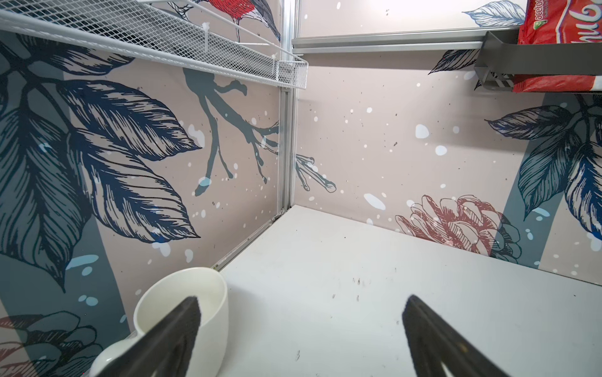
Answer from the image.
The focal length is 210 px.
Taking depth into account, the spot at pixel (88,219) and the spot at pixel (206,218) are 19cm apart.
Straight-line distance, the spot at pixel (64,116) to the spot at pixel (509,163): 75cm.
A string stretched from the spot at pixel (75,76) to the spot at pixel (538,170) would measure 78cm.
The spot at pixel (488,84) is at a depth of 34cm.
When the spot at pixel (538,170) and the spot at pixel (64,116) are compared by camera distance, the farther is the spot at pixel (538,170).
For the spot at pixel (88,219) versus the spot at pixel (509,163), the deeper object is the spot at pixel (509,163).
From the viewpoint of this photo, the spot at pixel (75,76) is 22cm away.
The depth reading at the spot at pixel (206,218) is 43cm.
